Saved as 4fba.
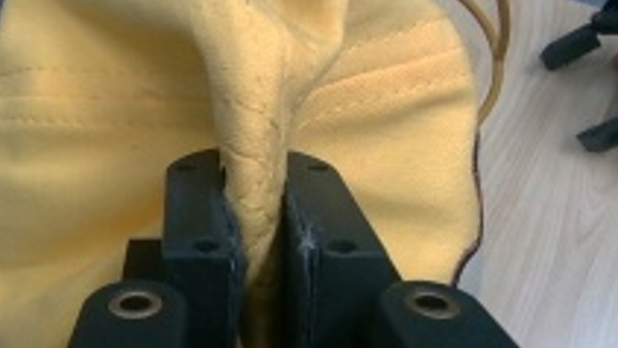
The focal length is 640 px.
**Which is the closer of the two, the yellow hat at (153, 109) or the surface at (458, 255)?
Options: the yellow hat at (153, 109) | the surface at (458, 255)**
the yellow hat at (153, 109)

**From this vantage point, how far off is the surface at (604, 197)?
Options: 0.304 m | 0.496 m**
0.496 m

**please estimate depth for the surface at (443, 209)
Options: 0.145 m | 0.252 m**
0.145 m

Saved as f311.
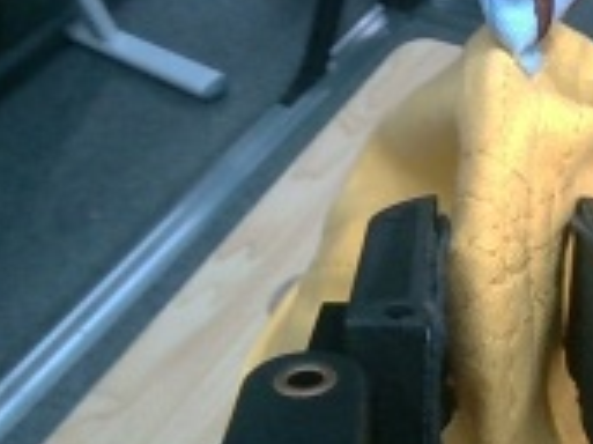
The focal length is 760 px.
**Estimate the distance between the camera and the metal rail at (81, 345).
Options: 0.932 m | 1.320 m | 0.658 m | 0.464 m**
1.320 m

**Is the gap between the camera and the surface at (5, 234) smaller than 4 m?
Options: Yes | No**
Yes

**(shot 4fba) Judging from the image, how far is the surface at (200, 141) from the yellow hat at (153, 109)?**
0.012 m

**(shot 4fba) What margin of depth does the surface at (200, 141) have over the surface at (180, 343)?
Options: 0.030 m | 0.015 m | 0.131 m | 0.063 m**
0.063 m

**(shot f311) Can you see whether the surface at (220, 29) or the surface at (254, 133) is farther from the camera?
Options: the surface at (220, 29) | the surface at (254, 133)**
the surface at (220, 29)

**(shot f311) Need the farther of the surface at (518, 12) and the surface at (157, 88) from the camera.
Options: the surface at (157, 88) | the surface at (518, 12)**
the surface at (157, 88)

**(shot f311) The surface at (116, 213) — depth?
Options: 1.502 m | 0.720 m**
1.502 m

